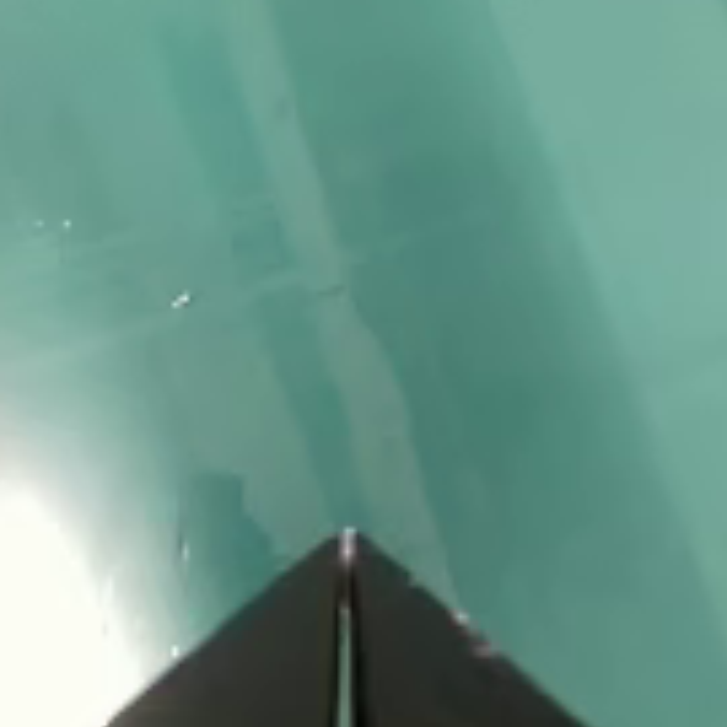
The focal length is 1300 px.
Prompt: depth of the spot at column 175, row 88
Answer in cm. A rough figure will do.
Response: I'd estimate 43 centimeters.

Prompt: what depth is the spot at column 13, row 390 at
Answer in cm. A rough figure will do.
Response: 41 centimeters or so.

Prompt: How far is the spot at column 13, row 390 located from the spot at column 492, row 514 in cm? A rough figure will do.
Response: The distance is about 16 centimeters.

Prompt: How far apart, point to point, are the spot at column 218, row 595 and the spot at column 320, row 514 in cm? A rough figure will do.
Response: My estimate is 4 centimeters.

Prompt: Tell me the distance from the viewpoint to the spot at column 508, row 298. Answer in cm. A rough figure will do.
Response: I'd estimate 43 centimeters.

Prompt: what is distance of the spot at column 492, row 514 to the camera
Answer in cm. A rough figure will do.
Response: About 42 centimeters from the camera.

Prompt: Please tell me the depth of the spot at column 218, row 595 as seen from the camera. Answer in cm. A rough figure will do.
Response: That's 41 centimeters.

